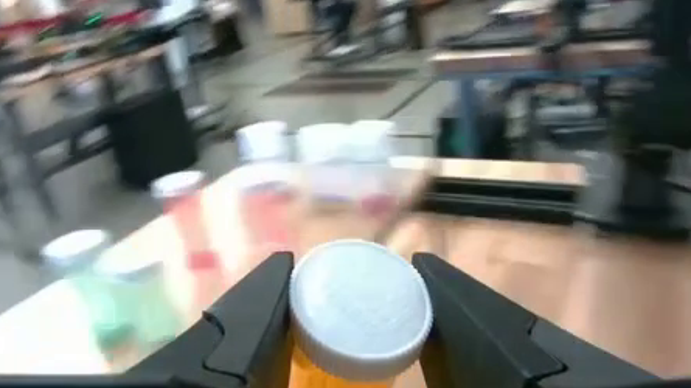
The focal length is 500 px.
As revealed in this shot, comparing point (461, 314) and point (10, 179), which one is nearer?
point (461, 314)

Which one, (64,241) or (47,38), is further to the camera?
(47,38)

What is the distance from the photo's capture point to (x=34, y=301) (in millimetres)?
331

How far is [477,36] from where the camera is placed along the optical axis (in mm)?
1898

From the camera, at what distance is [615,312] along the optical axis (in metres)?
0.461

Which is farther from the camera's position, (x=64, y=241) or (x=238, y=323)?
(x=64, y=241)

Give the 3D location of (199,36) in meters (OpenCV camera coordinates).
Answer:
(-1.423, -1.530, 4.788)

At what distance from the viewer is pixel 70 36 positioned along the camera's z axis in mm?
3286

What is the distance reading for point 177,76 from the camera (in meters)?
3.846

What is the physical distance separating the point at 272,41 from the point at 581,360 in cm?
593.7

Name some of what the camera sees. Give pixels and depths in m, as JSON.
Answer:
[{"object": "orange medicine bottle", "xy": [350, 349], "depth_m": 0.085}, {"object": "white cap", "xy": [356, 306], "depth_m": 0.091}]

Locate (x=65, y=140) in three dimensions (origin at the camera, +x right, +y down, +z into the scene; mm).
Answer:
(-1856, -355, 3212)

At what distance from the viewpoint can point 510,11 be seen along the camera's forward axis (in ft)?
7.307

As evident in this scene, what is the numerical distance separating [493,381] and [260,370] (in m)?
0.033

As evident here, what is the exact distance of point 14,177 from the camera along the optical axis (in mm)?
3378

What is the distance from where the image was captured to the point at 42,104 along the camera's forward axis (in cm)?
292.6

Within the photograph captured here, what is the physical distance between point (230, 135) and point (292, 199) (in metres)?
3.673

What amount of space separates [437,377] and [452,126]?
2112mm
